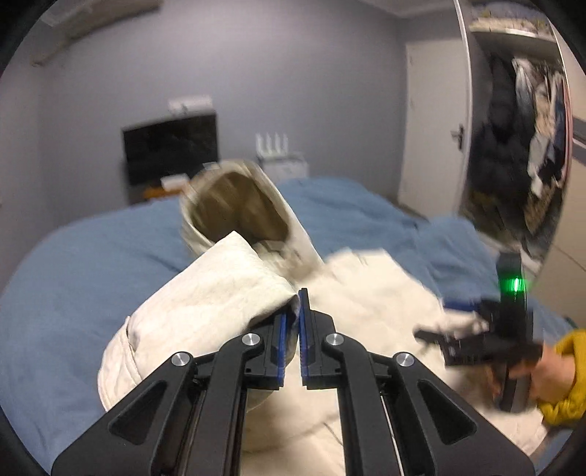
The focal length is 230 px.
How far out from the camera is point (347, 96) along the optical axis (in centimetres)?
173.0

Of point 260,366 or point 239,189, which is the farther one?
point 239,189

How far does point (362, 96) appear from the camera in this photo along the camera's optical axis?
177.6 centimetres

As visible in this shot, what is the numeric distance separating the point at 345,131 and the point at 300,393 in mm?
2074

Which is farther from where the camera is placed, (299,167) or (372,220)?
(299,167)

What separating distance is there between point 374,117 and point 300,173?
3.401 ft

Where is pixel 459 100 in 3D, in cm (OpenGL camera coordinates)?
(151.9, 126.5, -134.0)

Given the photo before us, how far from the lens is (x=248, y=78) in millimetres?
1419

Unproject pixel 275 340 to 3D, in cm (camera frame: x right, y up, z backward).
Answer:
(-0.7, -4.0, -8.2)

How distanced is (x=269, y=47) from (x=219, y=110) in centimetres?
70.2

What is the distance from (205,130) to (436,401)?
1.713 m

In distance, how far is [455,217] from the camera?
1.746 feet

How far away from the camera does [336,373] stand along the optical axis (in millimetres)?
65

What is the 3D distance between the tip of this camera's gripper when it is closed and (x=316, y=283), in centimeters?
32.5

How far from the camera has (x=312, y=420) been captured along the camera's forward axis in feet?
0.700

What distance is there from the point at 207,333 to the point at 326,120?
2020mm

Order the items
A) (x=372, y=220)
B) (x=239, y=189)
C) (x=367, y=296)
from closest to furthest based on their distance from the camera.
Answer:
(x=367, y=296)
(x=239, y=189)
(x=372, y=220)

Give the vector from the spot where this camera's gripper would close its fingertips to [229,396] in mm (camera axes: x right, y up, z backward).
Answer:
(-18, -10, 80)

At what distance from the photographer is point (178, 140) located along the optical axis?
1.343m

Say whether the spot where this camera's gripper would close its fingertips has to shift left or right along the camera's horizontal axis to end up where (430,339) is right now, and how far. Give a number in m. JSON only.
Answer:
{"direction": "right", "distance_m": 0.147}

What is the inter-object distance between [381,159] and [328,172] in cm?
68.2

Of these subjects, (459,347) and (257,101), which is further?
(257,101)

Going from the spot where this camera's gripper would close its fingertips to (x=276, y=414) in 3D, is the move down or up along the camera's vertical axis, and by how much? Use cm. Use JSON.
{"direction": "down", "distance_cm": 18.3}

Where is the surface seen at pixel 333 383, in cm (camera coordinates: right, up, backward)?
(1.4, -5.1, -6.6)

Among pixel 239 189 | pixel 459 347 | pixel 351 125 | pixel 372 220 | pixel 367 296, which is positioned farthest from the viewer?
pixel 351 125

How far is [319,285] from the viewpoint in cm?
44.3

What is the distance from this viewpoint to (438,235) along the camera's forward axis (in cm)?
49.5
